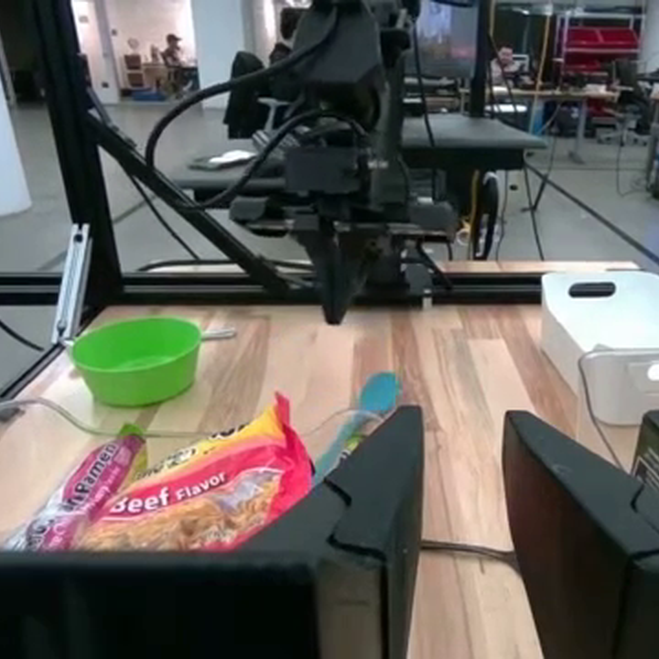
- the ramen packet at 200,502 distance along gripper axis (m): 0.127
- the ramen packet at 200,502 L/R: left
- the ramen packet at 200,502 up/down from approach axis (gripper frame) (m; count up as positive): -0.110
